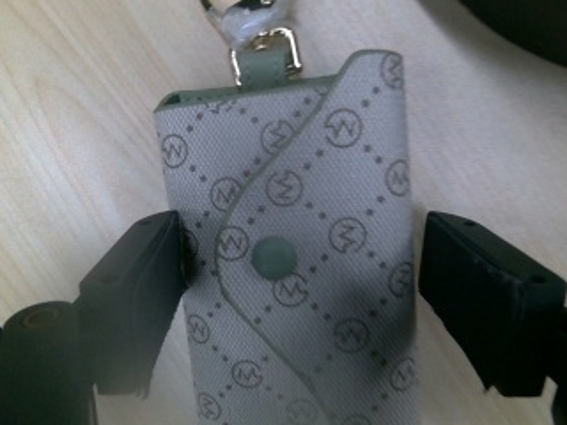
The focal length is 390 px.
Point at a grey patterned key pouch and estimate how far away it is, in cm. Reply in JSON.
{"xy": [287, 154], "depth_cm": 8.6}
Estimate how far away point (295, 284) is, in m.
0.091
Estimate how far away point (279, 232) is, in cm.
9.0
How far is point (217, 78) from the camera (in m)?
0.114
